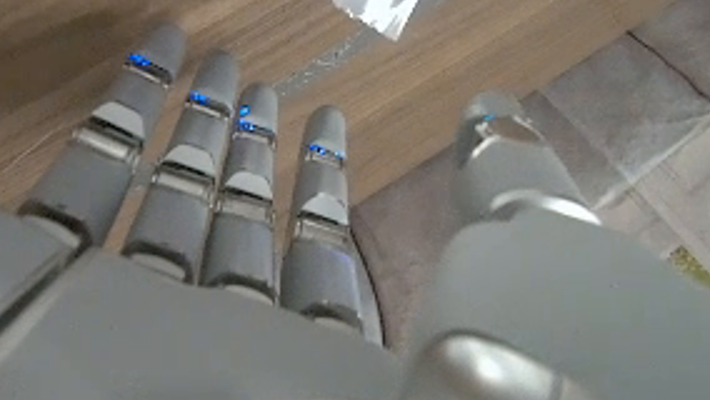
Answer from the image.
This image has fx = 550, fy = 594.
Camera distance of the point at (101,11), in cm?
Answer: 17.6 cm
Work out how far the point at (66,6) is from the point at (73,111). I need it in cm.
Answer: 5.0 cm
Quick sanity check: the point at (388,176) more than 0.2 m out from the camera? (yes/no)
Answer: Yes
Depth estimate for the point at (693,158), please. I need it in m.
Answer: 0.557 m
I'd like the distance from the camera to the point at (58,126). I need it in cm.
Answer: 20.7 cm
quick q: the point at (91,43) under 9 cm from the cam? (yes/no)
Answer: No
